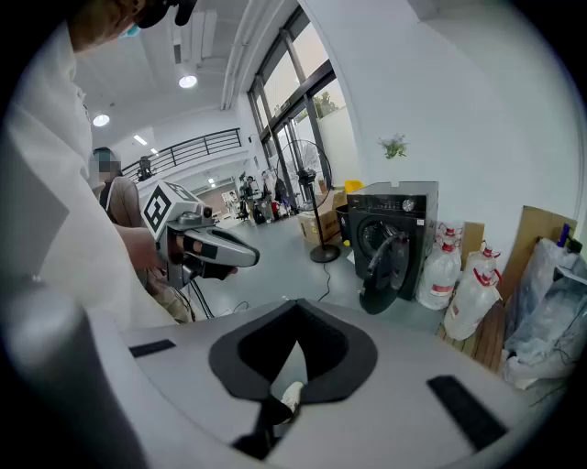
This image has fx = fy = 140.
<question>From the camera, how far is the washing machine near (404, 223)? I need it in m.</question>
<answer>0.707 metres</answer>
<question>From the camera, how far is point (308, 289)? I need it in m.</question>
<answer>1.377 metres</answer>
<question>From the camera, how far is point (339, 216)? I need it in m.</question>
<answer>1.770 metres</answer>
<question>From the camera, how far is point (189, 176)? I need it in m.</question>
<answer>4.051 metres</answer>
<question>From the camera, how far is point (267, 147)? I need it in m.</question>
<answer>3.915 metres</answer>
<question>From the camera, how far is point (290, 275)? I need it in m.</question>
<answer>1.658 metres</answer>
